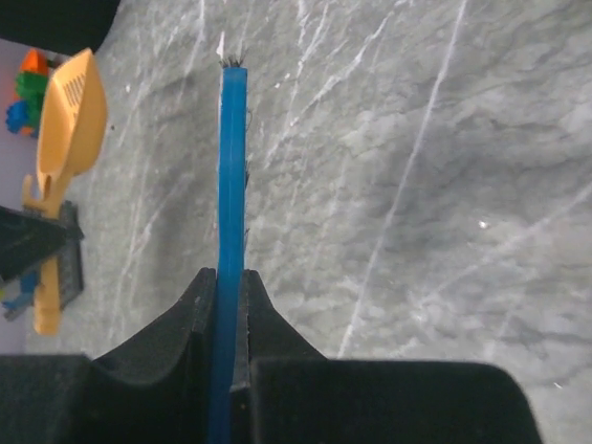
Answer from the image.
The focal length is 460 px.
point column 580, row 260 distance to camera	19.6cm
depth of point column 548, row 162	20.8cm
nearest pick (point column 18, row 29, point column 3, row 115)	point column 18, row 29
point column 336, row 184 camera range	28.5cm
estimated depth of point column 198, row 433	6.3cm
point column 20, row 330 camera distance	72.3cm
